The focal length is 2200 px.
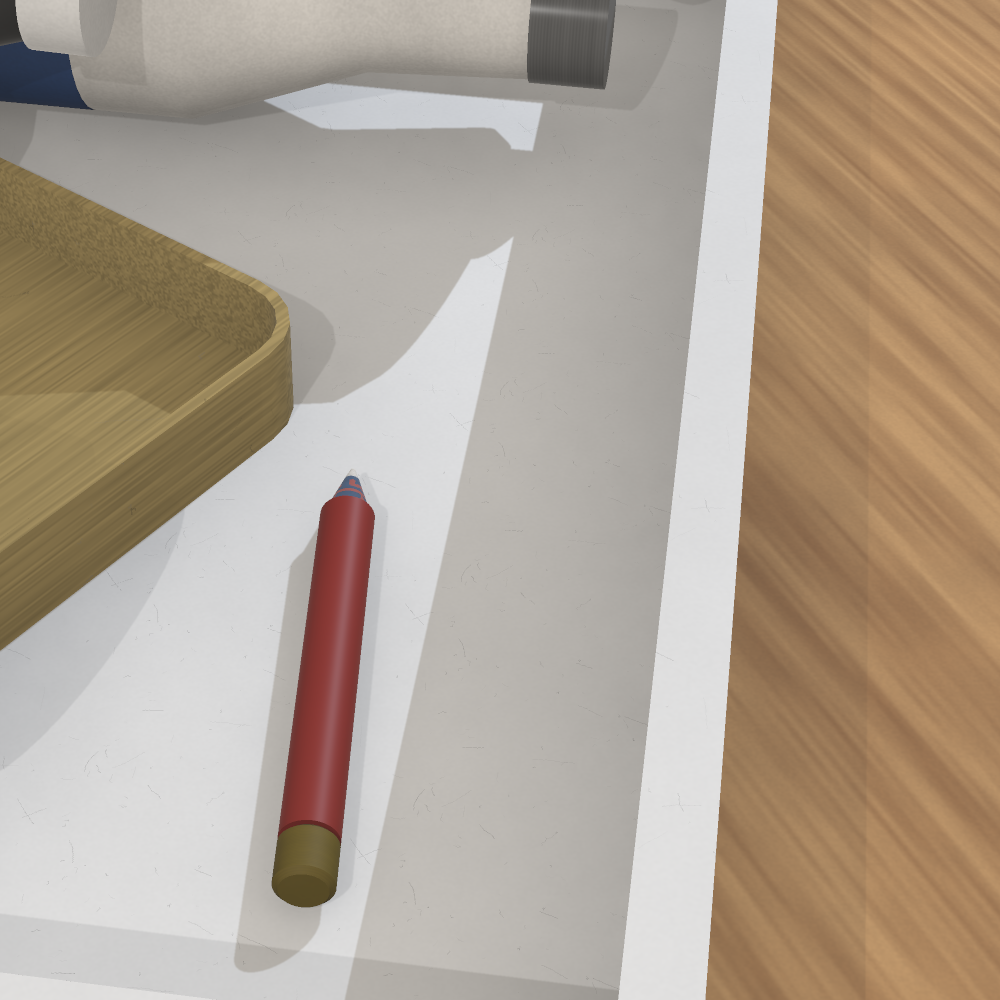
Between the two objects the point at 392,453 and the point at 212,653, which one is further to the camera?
the point at 392,453

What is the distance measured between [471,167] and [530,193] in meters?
0.017

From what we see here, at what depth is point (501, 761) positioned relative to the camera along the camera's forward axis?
0.365 metres

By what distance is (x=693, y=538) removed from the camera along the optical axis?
30.1cm

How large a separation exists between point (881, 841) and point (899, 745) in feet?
0.072

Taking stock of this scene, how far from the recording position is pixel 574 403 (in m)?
0.437

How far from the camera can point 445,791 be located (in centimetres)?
36.0

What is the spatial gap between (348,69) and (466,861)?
0.212 metres

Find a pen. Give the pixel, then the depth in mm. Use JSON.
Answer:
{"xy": [325, 702], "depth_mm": 361}

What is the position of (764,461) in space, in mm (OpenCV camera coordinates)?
(52, -8, 430)

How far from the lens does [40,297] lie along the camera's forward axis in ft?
1.488

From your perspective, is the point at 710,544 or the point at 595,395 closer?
the point at 710,544

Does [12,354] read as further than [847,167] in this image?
No

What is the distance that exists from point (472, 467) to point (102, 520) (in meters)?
0.073

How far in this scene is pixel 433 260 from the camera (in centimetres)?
47.3

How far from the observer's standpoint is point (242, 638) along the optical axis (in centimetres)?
38.5

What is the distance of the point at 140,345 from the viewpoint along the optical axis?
1.452ft

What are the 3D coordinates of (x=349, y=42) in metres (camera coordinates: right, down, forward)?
(-0.033, -0.101, 0.485)
